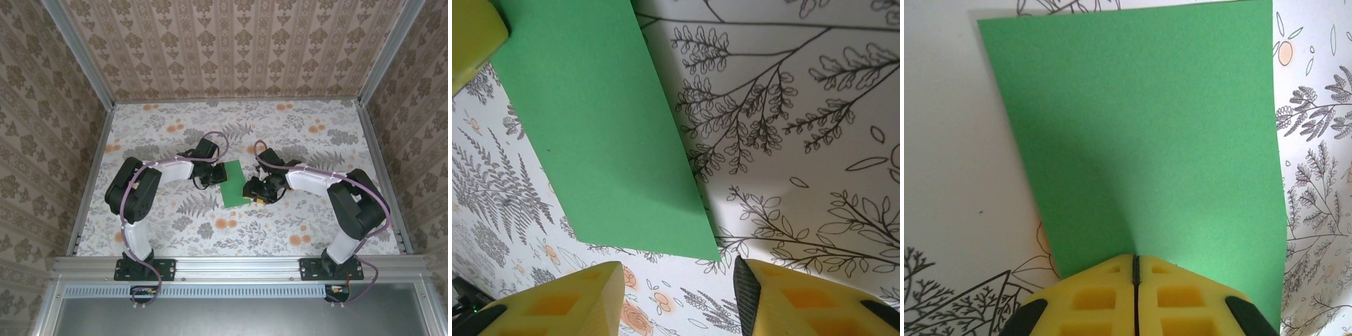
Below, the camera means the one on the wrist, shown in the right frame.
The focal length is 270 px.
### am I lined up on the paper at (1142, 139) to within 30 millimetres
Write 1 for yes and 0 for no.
0

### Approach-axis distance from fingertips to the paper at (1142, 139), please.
The paper at (1142, 139) is 11 millimetres ahead.

